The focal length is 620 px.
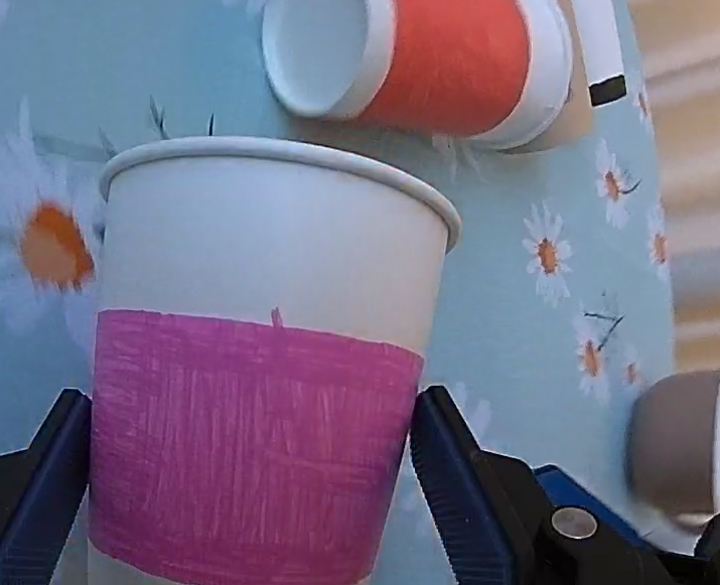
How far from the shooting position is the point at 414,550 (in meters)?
0.224

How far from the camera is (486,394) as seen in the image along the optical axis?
0.266 m

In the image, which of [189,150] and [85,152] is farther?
[85,152]

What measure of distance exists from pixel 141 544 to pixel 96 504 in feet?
0.043

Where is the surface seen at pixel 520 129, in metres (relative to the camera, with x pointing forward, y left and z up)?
(0.217, -0.060, 0.058)

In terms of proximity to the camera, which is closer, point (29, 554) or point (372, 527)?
point (29, 554)

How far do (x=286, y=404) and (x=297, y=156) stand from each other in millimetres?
37

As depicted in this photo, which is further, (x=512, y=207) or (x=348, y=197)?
(x=512, y=207)

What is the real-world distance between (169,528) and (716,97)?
3.596 feet

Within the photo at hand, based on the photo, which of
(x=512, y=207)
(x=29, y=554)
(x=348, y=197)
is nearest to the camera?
(x=29, y=554)

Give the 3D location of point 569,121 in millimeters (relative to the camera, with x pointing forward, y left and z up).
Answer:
(258, -95, 73)

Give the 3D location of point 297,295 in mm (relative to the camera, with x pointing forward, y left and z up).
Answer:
(92, 9, 0)

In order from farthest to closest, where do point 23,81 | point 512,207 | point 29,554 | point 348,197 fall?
point 512,207 > point 23,81 > point 348,197 > point 29,554

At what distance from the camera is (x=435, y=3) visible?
168 mm

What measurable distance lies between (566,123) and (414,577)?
7.76 inches

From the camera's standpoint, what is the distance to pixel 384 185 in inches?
3.88

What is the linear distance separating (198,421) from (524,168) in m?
0.264

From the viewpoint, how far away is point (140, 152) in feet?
0.307

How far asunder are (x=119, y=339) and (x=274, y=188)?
0.035 meters

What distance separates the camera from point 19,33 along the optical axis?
0.133 metres

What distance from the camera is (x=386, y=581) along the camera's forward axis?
0.212m

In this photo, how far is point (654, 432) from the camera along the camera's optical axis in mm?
366

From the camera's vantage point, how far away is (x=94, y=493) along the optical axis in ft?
0.320
